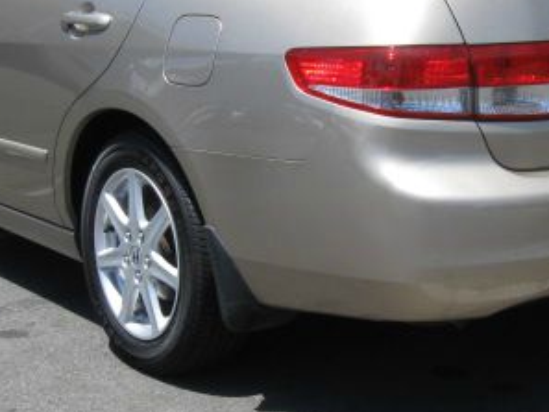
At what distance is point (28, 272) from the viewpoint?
6.01 metres

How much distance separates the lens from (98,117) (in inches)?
186

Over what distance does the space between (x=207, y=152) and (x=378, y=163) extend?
1.92ft

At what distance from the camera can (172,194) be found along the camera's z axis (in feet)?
14.5

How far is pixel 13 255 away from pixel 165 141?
2.09 m

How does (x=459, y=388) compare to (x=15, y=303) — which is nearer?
(x=459, y=388)

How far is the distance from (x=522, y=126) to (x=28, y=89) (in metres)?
1.83

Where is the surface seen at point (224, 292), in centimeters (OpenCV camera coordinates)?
(-14, 24, 426)

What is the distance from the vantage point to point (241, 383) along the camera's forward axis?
467 centimetres

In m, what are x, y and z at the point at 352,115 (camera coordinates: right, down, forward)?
(0.20, -0.23, 3.85)

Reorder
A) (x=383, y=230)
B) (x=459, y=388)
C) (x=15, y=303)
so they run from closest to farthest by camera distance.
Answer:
(x=383, y=230)
(x=459, y=388)
(x=15, y=303)

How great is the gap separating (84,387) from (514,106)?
5.34 ft

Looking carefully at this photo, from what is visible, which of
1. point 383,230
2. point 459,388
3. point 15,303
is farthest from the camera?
point 15,303

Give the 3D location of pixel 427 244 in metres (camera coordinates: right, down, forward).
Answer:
(0.39, 0.10, 3.81)

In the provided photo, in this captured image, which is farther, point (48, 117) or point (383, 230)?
point (48, 117)

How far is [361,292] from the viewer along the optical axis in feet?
13.0

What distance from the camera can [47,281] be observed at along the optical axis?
19.2 ft

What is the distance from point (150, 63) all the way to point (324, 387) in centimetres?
112

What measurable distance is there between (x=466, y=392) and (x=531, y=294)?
2.35 feet

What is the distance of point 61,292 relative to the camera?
5693mm

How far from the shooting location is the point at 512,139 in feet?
12.7

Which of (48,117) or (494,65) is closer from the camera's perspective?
(494,65)

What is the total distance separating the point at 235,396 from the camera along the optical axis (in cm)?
456
